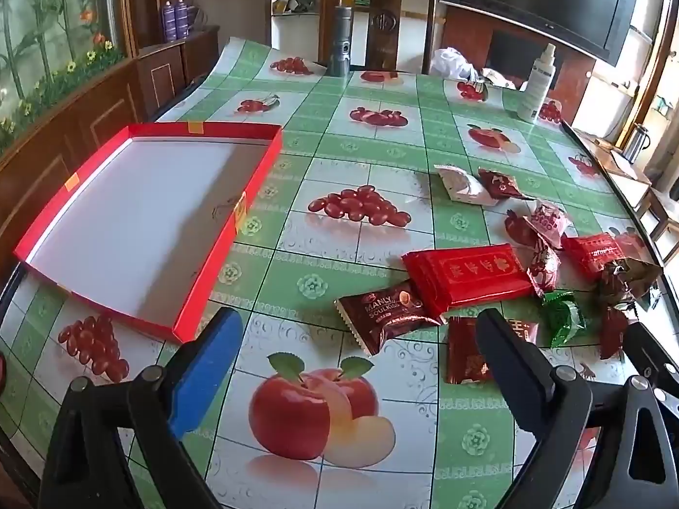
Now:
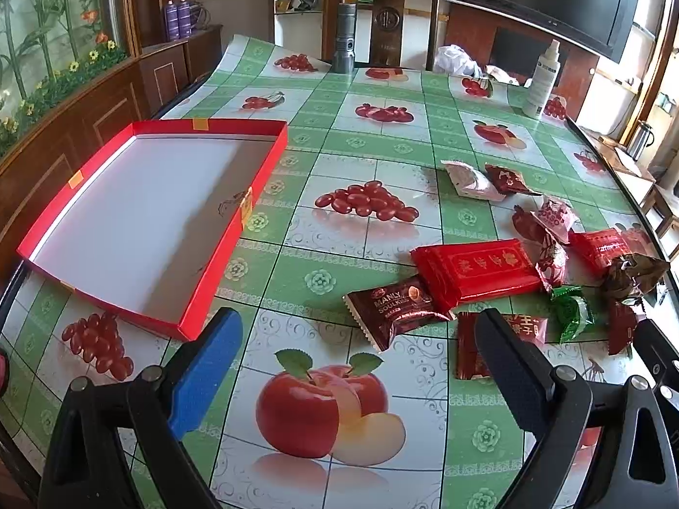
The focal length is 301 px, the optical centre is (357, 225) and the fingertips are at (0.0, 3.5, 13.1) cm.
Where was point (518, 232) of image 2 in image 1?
[511, 237]
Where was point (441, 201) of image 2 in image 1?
[433, 206]
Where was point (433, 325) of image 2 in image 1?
[424, 329]
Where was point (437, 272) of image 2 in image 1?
[427, 277]
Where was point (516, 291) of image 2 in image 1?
[507, 296]
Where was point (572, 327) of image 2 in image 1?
[563, 332]
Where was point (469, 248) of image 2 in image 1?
[460, 253]
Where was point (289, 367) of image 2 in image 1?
[281, 370]
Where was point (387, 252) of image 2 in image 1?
[379, 256]
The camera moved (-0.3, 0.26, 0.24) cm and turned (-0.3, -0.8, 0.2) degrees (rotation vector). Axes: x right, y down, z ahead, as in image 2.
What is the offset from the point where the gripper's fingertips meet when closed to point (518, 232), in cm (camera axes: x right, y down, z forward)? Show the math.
In image 1: (511, 237)
Lens distortion: too large to triangulate
Estimated depth: about 27.4 cm
Right of the camera: about 16.3 cm
Down from the camera: about 0.7 cm
Offset = (right, down, depth) - fingertips = (16.3, 0.7, 27.4) - (0.0, 3.5, 13.1) = (16.3, -2.8, 14.3) cm
Would the fingertips close on that exact spot? no
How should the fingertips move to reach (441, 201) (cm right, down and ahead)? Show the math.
In image 1: (433, 206)
Lens distortion: small
Corrected for the turn = (433, 206) rotated by (0.3, 0.8, -0.2) degrees = (437, 204)
Disparity in x = 437 - 441 = -4 px, too small to triangulate
Estimated depth: about 29.4 cm
Right of the camera: about 8.4 cm
Down from the camera: about -2.5 cm
Offset = (right, down, depth) - fingertips = (8.4, -2.5, 29.4) - (0.0, 3.5, 13.1) = (8.4, -6.0, 16.3) cm
Would the fingertips close on that exact spot? no
